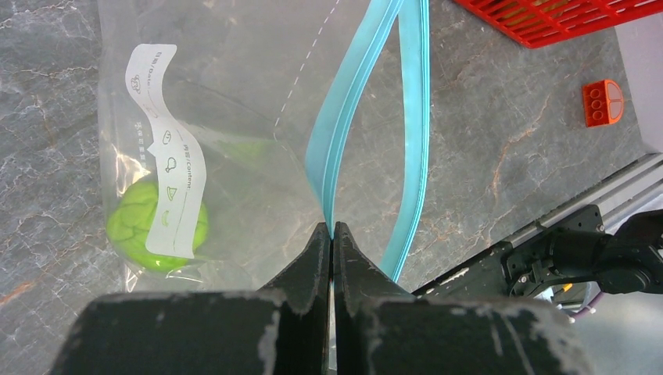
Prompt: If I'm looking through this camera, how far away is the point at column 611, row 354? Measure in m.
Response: 0.522 meters

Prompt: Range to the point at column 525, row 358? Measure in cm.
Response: 3.0 centimeters

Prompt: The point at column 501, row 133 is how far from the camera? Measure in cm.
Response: 44.3 centimeters

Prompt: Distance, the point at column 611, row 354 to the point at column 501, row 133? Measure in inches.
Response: 15.8 inches

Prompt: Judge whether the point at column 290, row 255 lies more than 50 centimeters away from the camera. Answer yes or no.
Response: no

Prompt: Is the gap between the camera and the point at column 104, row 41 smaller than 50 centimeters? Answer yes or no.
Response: yes

